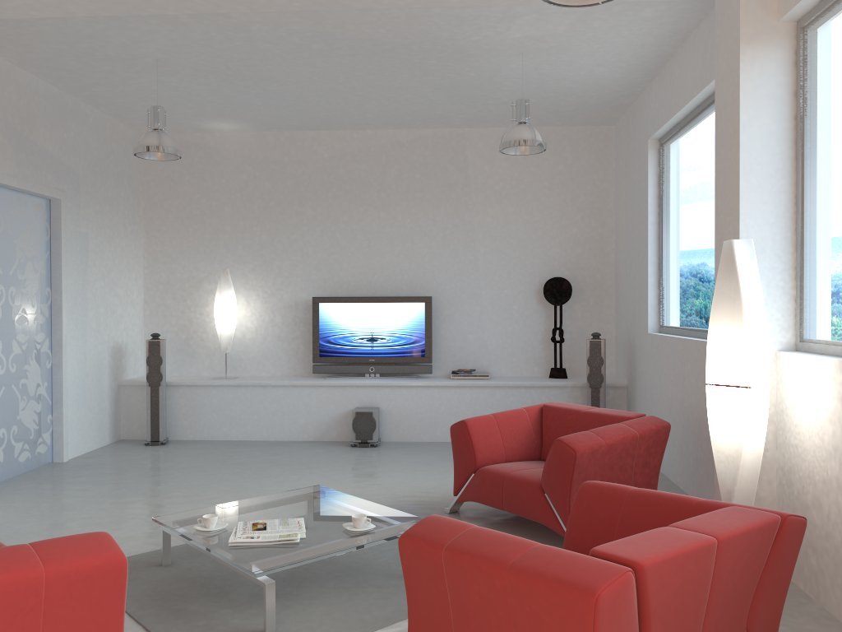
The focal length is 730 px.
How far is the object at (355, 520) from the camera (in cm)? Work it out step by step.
Edges: (342, 525), (375, 525)
Physical span ≈ 16.8 cm
Span in the image = 375 - 342 = 33 px
Depth = focal length * physical span / span in the image = 730 * 16.8 / 33 = 371.6 cm
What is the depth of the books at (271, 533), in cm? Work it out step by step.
Edges: (230, 534), (305, 530)
Physical span ≈ 38.3 cm
Span in the image = sqrt((305 - 230)^2 + (534 - 530)^2) = 75 px
Depth = focal length * physical span / span in the image = 730 * 38.3 / 75 = 372.8 cm
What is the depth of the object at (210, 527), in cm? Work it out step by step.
Edges: (194, 524), (228, 524)
Physical span ≈ 17.7 cm
Span in the image = 228 - 194 = 34 px
Depth = focal length * physical span / span in the image = 730 * 17.7 / 34 = 380.0 cm
